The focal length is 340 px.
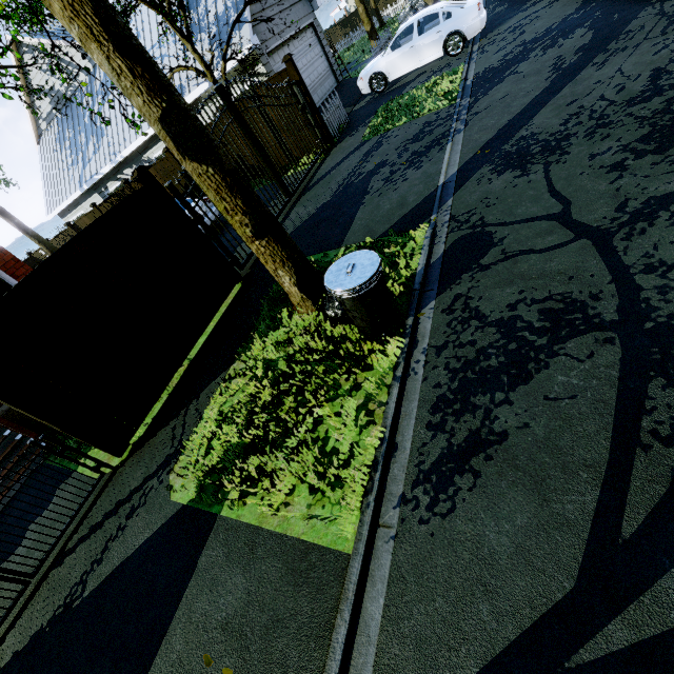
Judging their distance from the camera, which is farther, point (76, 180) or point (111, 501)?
point (76, 180)

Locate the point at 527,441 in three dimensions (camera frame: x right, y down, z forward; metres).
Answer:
(1.47, 0.81, 2.61)

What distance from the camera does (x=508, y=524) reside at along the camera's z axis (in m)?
2.33

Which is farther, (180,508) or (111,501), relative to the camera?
(111,501)

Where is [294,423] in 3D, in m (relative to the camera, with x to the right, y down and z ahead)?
(-0.49, 1.00, 3.90)

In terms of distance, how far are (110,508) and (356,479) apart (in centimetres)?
365

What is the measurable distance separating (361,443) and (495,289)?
88.9 inches

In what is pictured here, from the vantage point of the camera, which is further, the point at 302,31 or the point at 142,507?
the point at 302,31

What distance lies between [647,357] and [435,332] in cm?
179

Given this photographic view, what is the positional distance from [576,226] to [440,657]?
4170 millimetres

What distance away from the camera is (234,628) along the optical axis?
108 inches

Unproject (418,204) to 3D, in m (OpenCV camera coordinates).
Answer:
(1.43, -2.32, 5.91)

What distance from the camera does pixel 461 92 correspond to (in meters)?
8.63

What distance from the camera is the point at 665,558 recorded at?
1.88 m

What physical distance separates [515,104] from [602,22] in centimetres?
296

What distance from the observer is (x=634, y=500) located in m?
2.09

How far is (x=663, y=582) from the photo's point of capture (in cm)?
182

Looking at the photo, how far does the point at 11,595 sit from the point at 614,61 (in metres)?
12.0

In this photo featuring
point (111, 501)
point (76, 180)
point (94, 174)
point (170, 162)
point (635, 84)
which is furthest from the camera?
point (76, 180)

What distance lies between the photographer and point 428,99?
30.9ft

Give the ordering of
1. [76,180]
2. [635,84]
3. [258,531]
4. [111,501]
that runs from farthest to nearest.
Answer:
[76,180] → [635,84] → [111,501] → [258,531]

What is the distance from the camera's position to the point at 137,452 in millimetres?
5008

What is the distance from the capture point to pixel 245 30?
35.5 ft
